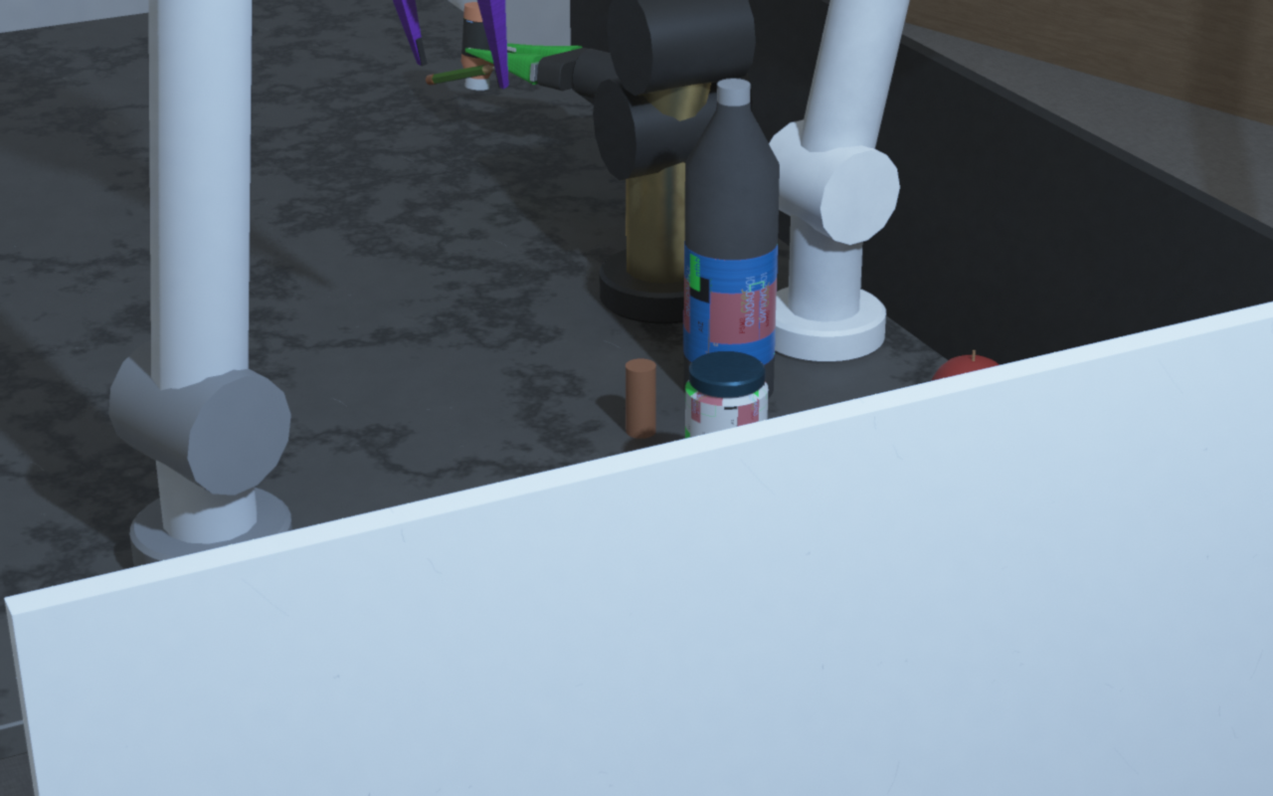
Input: the depth at the pencil at pixel (458, 74)? No need to be exact.
Output: 195 cm.
Input: Estimate the camera's range to the bottle at pixel (731, 236). No need to be exact.
Output: 209 cm.
Input: Estimate depth: the cylinder at pixel (640, 398). No need to be exact.
Output: 210 cm.
Input: What's the depth to the point at (193, 215)? No need to be exact.
Output: 176 cm.
Input: Does the point at (199, 214) appear deeper in the image than the point at (1003, 206)? Yes or no?
Output: No.
Input: Guess how far the point at (90, 178) is from the lens. No need to be exact.
Output: 271 cm.
Input: What depth does the camera see the point at (830, 272) at? No need to be exact.
Output: 224 cm.
